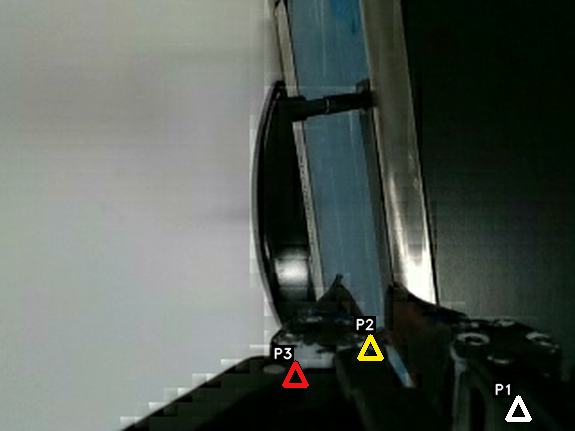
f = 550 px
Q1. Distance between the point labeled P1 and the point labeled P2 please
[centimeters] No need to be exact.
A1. Best guess: 3 cm.

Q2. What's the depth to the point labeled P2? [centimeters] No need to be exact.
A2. Roughly 12 cm.

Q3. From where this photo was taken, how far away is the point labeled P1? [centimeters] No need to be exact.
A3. 9 cm.

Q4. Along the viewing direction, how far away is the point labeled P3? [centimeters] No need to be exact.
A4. The camera is 11 cm from the point labeled P3.

